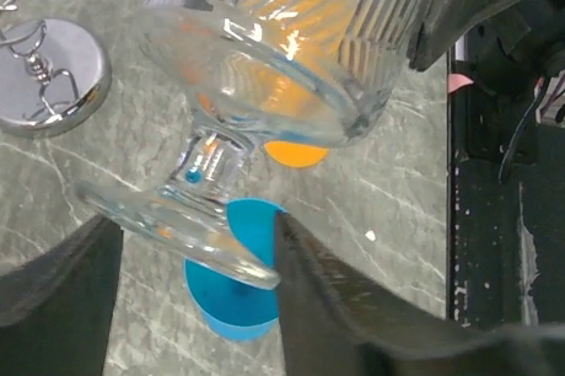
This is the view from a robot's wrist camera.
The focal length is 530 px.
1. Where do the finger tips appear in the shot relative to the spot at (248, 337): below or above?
above
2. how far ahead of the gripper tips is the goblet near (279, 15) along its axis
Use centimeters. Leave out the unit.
1.2
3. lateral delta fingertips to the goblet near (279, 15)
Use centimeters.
right 1.9
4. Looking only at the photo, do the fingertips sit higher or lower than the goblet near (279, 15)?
lower
